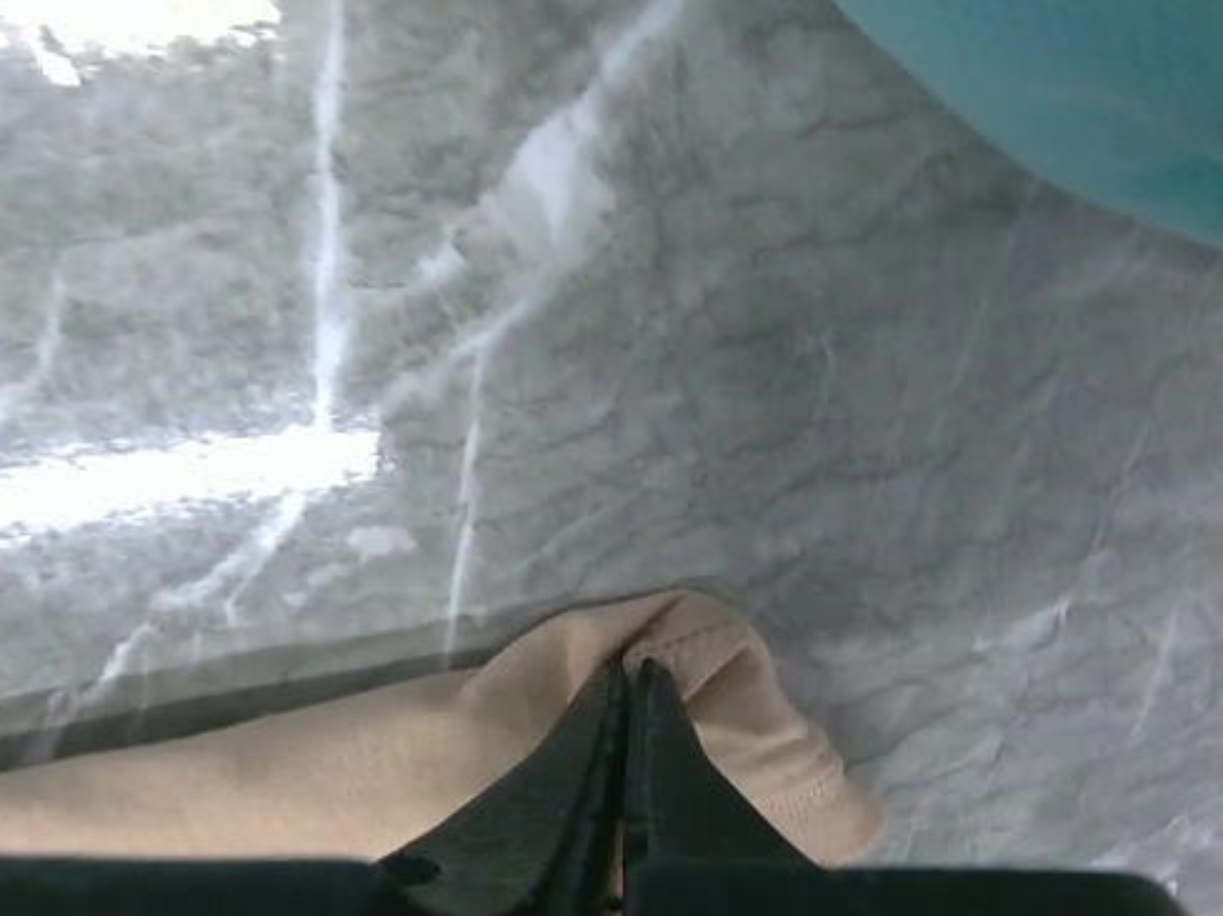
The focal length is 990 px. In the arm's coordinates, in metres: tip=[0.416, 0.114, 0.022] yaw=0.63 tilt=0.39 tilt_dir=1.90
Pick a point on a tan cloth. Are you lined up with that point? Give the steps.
Tan cloth: at (351, 777)
Going straight down, the gripper lands at: (629, 669)
Gap right in the image ≈ -0.044 m
Gap up in the image ≈ -0.013 m
Image right, in the arm's axes = (cos(yaw), sin(yaw)) = (cos(0.63), sin(0.63)) = (0.808, 0.589)
Image up, in the arm's axes = (-sin(yaw), cos(yaw)) = (-0.589, 0.808)
Move = gap right × image right + gap up × image up = -0.044 × (0.808, 0.589) + (-0.013) × (-0.589, 0.808) = (-0.028, -0.036) m
Target = tip + move = (0.416, 0.114) + (-0.028, -0.036) = (0.388, 0.078) m
Length of the move = √((-0.028)² + (-0.036)²) = 0.046 m
Lined up (within 0.02 m)? 0.046 ≥ 0.02, so no
